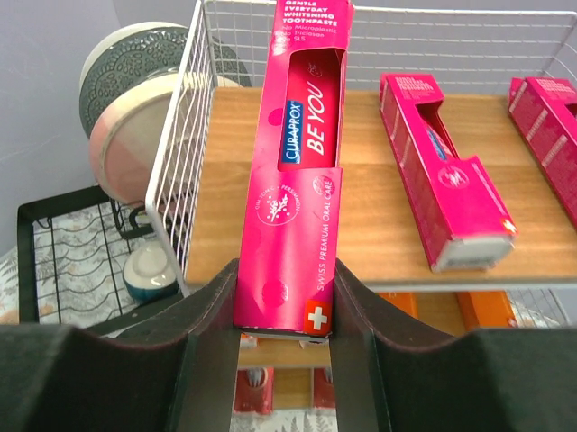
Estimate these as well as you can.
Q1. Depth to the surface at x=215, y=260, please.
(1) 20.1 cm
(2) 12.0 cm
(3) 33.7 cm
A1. (1) 20.1 cm

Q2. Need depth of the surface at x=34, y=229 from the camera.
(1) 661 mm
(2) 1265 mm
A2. (1) 661 mm

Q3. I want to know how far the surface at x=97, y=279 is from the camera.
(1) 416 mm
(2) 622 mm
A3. (2) 622 mm

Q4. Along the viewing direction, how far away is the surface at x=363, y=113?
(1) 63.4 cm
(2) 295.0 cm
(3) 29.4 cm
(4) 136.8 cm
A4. (3) 29.4 cm

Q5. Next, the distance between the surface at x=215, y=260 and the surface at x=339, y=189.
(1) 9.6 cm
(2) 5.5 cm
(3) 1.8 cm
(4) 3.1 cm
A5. (1) 9.6 cm

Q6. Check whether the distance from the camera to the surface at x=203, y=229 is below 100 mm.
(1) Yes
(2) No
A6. (2) No

